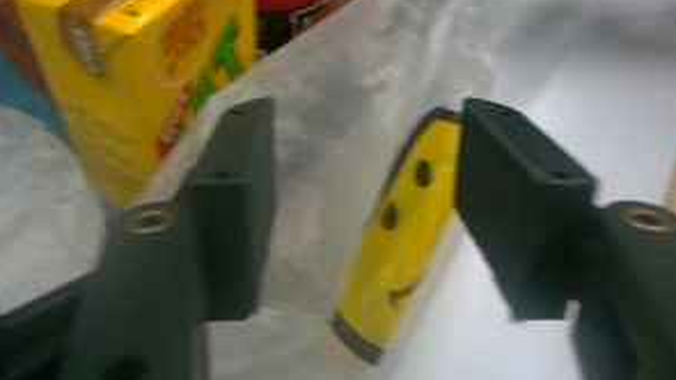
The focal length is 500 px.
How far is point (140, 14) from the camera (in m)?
0.13
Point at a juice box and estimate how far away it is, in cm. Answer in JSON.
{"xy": [134, 40], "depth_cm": 13.1}
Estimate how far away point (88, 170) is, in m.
0.18
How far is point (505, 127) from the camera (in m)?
0.09
